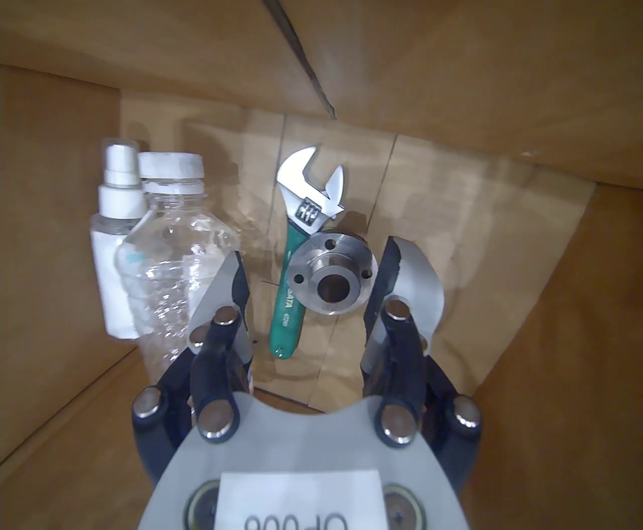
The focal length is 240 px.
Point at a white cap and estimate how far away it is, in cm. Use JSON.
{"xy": [177, 166], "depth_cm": 12.2}
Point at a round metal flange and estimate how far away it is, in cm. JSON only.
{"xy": [333, 269], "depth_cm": 12.2}
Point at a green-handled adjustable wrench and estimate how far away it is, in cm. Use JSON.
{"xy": [309, 207], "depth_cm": 13.9}
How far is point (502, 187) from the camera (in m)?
0.12
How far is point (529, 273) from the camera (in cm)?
13.3
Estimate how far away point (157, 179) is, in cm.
12.5
